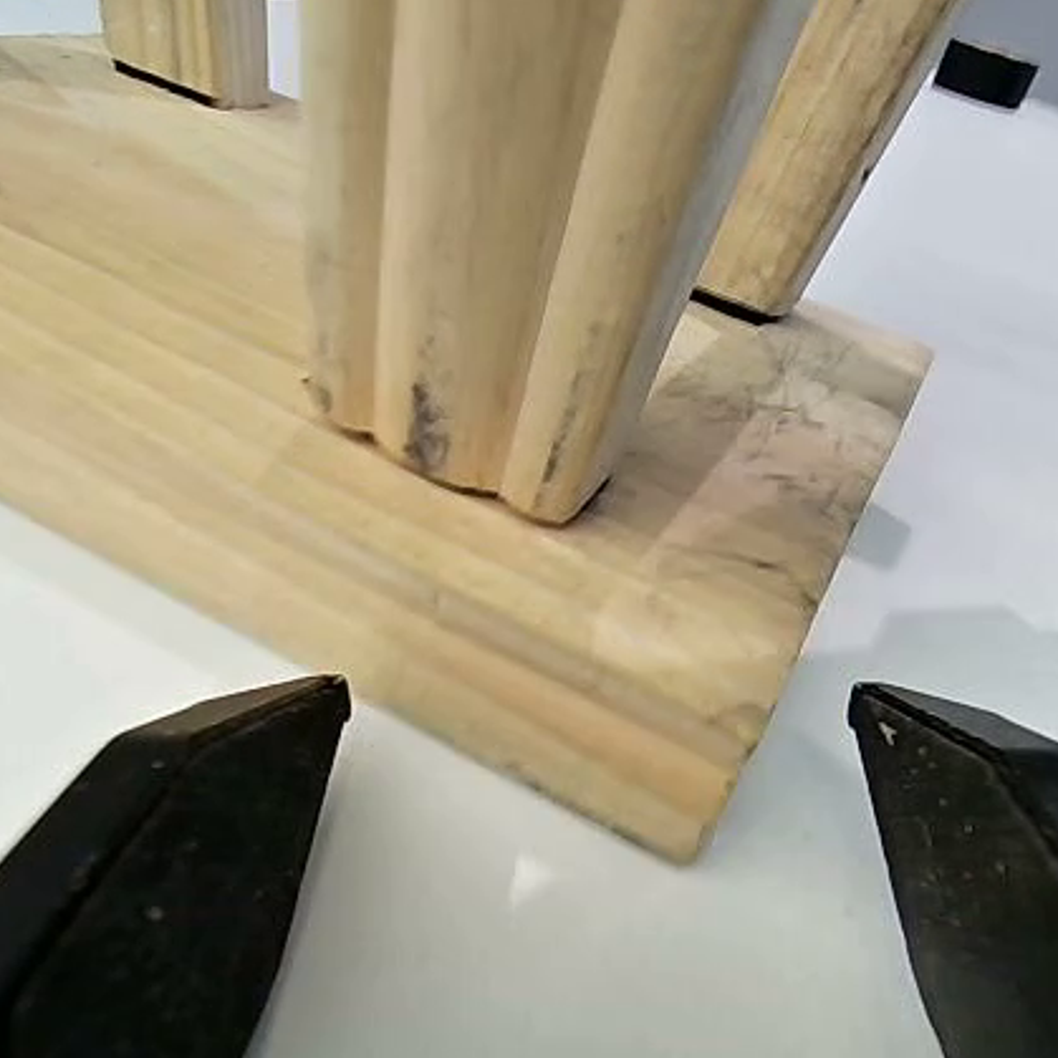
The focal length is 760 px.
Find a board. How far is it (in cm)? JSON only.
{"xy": [56, 299], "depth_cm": 12.5}
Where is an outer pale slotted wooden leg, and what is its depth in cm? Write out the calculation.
Position in the image: (193, 34)
Edge pixels: (107, 42), (266, 42)
Span in pixels = 266 - 107 = 159 px
Real span ≈ 4.6 cm
Distance from the camera = focal length * real span / span in pixels = 760 * 4.6 / 159 = 22.0 cm
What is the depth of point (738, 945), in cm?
10.2
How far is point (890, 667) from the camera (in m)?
0.15
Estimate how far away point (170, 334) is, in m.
0.12
